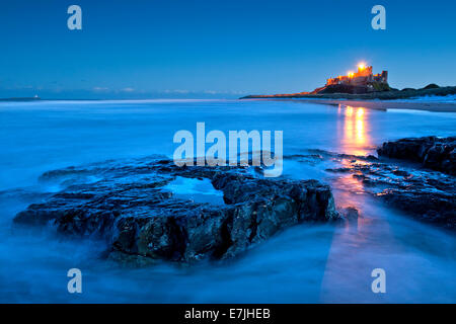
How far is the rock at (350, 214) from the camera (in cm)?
360.7
